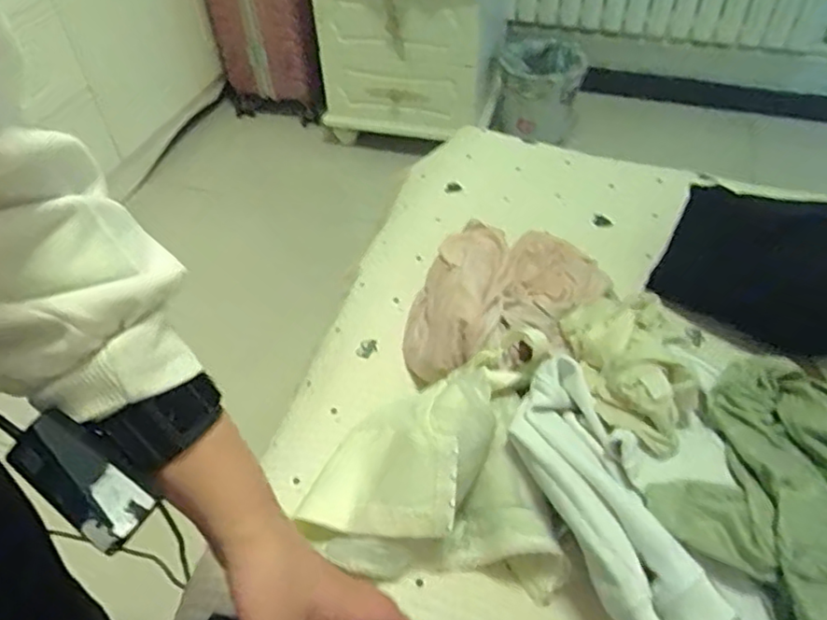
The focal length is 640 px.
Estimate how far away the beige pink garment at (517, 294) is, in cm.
63.6
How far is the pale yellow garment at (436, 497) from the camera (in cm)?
49.3
